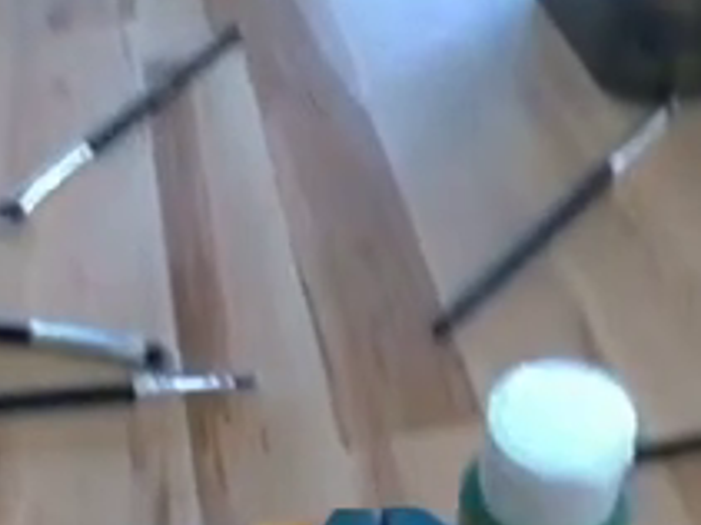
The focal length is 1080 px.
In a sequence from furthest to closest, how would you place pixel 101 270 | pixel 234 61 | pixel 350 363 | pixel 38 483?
pixel 234 61 > pixel 101 270 > pixel 350 363 > pixel 38 483

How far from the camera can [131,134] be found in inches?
17.29

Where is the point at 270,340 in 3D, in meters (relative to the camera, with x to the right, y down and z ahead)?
(-0.026, 0.026, 0.349)

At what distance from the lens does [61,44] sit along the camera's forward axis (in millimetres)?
492

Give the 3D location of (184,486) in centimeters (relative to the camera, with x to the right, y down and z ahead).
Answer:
(-4.8, 6.5, 30.6)

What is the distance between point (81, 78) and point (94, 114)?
0.096ft

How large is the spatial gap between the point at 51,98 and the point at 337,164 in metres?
0.133

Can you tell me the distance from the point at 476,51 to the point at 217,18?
4.75 inches

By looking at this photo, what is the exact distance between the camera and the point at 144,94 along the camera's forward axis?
459 mm

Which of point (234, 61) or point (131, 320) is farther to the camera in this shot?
point (234, 61)

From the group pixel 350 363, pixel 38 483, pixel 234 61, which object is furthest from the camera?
pixel 234 61

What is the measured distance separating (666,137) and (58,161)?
0.236 metres

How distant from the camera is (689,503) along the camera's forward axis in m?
0.298

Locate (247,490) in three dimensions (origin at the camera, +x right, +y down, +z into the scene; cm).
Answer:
(-3.0, 6.5, 30.5)

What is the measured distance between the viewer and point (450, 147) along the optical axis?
0.424 m

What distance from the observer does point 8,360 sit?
1.134ft

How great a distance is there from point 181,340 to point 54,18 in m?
0.228

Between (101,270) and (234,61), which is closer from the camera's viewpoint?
(101,270)

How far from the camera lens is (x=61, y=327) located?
1.155 feet

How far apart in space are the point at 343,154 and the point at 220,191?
5.0 cm

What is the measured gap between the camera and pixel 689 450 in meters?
0.312

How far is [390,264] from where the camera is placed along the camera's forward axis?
0.376 meters
